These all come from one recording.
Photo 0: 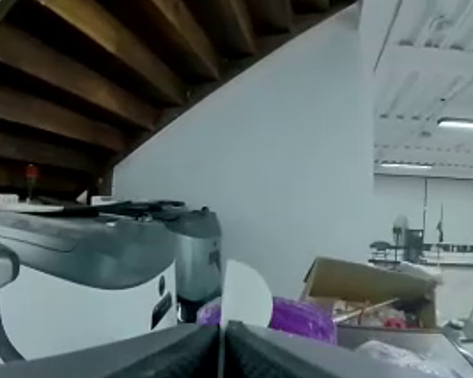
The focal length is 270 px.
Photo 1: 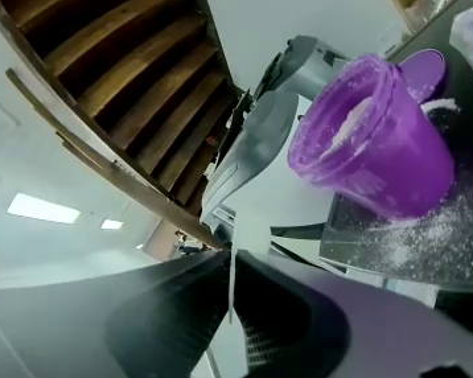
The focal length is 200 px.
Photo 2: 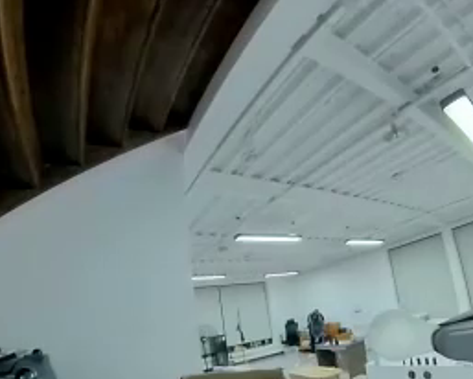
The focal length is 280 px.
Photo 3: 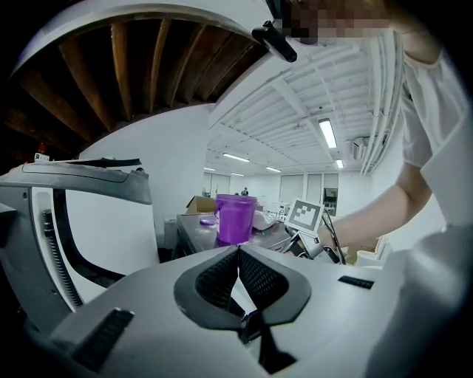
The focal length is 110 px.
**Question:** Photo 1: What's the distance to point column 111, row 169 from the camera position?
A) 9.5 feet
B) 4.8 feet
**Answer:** B

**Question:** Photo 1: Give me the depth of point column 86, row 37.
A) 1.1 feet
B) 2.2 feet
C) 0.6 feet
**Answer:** B

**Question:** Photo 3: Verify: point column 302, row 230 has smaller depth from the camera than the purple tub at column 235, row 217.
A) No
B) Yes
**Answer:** B

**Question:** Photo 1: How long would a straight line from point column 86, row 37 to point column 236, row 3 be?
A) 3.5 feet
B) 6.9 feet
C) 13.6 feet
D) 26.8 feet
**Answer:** A

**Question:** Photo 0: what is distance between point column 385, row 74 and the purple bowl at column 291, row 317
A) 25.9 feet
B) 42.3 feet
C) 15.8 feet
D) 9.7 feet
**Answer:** D

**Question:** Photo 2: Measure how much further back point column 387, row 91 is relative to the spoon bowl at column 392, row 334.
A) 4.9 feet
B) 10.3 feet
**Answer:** A

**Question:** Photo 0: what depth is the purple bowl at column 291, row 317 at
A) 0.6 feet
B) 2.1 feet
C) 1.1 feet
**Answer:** C

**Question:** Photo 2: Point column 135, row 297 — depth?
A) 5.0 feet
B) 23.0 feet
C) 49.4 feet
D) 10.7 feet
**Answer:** A

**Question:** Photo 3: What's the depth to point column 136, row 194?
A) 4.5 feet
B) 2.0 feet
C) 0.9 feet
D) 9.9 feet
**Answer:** C

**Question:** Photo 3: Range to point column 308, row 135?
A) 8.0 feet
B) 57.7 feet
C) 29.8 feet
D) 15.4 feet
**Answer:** A

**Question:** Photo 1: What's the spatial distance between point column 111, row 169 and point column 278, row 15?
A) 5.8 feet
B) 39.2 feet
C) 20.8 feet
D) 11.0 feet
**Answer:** A

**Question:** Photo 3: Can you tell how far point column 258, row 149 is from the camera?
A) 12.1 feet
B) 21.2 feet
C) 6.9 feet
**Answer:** A

